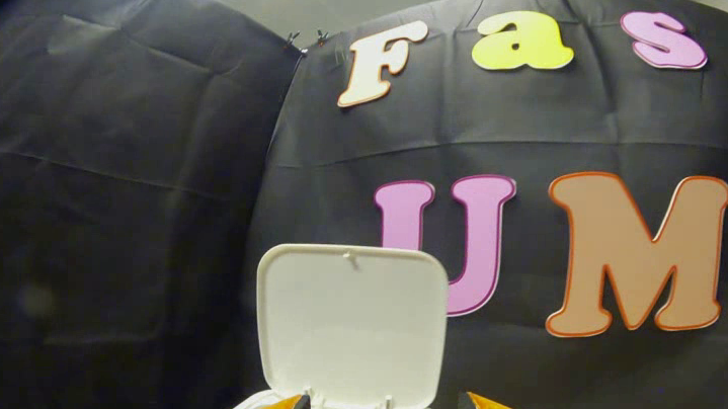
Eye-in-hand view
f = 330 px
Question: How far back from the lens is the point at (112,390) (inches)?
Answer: It's about 19.3 inches away.

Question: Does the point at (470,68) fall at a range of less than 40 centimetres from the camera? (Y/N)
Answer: N

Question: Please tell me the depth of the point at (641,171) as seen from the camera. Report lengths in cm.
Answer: Depth: 43.7 centimetres.

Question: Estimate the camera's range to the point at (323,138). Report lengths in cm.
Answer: Around 93.5 centimetres.

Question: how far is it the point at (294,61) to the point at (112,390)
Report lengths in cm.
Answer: It's about 138.8 centimetres.

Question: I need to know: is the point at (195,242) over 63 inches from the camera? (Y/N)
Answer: N

